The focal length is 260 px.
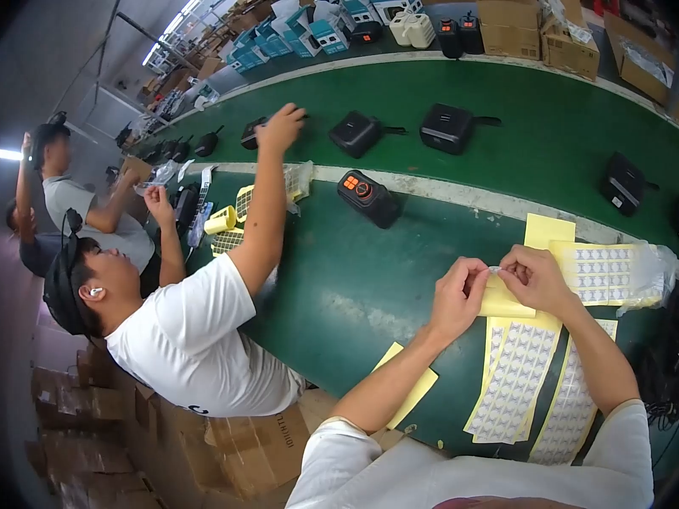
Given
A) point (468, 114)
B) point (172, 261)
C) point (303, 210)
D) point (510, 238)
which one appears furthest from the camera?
point (172, 261)

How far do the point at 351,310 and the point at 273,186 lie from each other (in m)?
0.290

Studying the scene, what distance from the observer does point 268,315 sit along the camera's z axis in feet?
1.757

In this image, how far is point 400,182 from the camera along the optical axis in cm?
47.6

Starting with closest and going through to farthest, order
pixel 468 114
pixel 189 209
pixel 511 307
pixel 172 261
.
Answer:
pixel 511 307
pixel 468 114
pixel 172 261
pixel 189 209

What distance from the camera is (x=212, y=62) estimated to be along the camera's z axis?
2011 mm

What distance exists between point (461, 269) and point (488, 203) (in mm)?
161

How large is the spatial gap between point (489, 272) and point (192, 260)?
820 mm

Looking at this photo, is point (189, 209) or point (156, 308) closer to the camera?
point (156, 308)

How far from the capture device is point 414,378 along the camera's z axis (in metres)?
0.336

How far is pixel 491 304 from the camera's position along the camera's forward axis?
0.305m

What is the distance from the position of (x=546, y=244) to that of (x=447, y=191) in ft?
0.650

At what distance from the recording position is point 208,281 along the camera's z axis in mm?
431

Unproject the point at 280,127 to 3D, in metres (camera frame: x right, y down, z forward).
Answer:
(-0.135, -0.287, 0.533)

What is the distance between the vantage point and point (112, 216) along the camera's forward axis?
73.4cm

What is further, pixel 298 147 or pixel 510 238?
pixel 298 147

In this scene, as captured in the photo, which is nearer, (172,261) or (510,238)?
(510,238)

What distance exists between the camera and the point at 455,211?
16.04 inches

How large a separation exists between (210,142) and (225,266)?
2.401ft

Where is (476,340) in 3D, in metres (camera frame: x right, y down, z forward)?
(0.209, 0.131, 0.342)

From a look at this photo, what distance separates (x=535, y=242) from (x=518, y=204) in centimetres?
7.1

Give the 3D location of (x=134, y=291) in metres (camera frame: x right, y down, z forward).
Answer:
(-0.469, 0.086, 0.458)

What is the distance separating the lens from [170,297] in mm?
392
